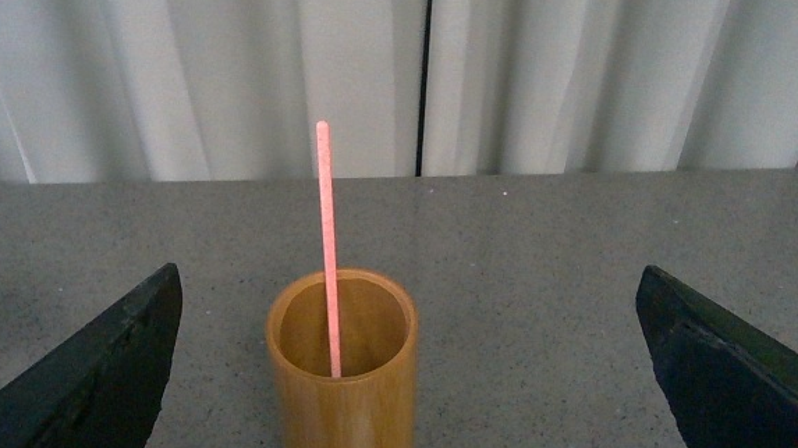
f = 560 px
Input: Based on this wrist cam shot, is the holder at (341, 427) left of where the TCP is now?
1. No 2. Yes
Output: 2. Yes
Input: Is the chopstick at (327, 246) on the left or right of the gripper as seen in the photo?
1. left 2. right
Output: 1. left
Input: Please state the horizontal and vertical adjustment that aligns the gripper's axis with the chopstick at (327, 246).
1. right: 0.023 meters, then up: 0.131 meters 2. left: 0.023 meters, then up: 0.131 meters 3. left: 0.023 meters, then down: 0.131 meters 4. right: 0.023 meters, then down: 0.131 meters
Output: 3. left: 0.023 meters, then down: 0.131 meters
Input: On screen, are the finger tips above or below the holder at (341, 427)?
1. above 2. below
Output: 1. above
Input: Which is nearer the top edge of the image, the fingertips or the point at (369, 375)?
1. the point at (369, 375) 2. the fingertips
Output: 2. the fingertips
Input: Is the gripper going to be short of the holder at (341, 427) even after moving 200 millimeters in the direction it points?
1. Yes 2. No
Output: 2. No
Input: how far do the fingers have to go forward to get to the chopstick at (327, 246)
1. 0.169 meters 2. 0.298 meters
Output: 1. 0.169 meters
